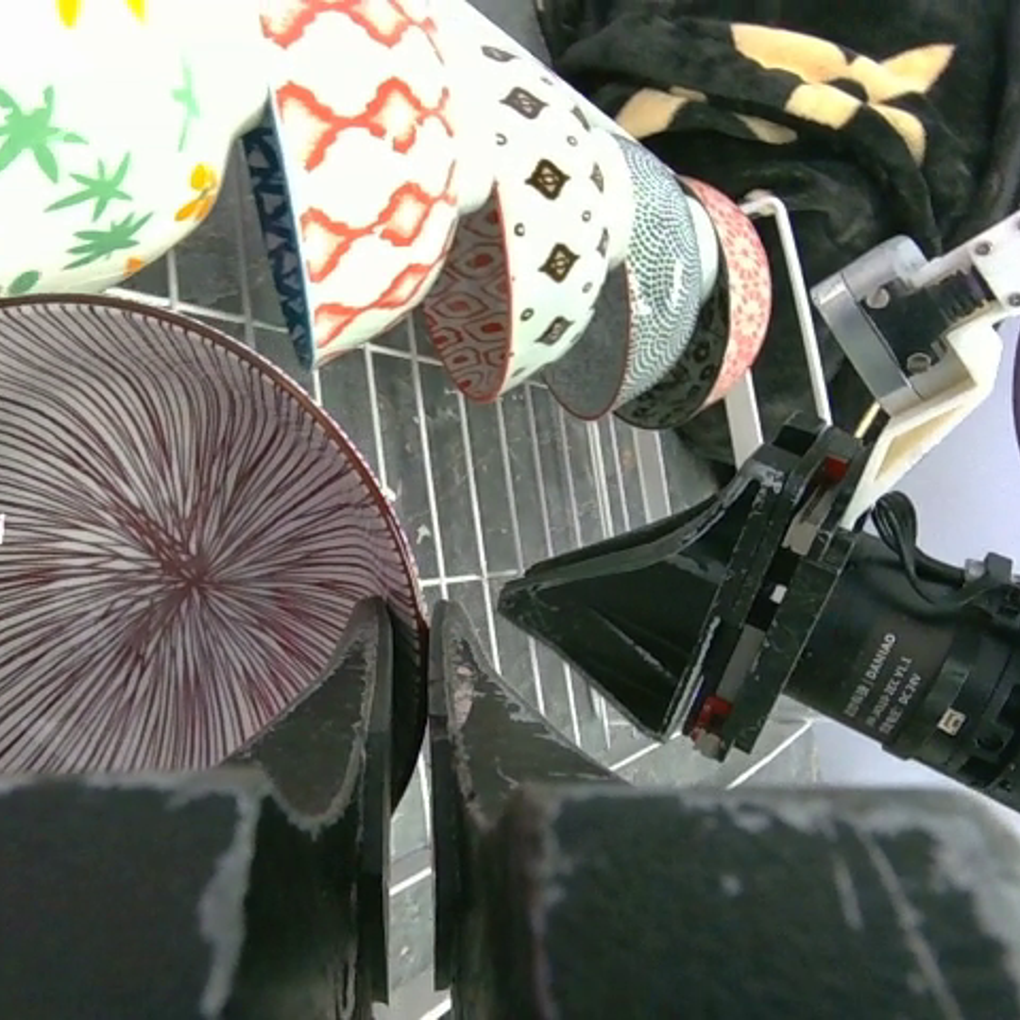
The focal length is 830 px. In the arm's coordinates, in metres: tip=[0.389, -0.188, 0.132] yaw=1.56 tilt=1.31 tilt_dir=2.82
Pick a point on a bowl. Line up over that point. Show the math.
Bowl: at (179, 532)
Going straight down, the gripper lands at: (274, 635)
Error right in the picture ≈ -0.016 m
Error up in the picture ≈ 0.021 m
Picture right, in the arm's axes = (cos(yaw), sin(yaw)) = (cos(1.56), sin(1.56)) = (0.011, 1.000)
Picture up, in the arm's axes = (-sin(yaw), cos(yaw)) = (-1.000, 0.011)
Move = error right · picture right + error up · picture up = -0.016 · (0.011, 1.000) + 0.021 · (-1.000, 0.011) = (-0.021, -0.016) m
Target = tip + move = (0.389, -0.188) + (-0.021, -0.016) = (0.368, -0.204) m
Distance to move = √((-0.021)² + (-0.016)²) = 0.026 m
Lined up before the move (within 0.02 m)? 0.026 ≥ 0.02, so no
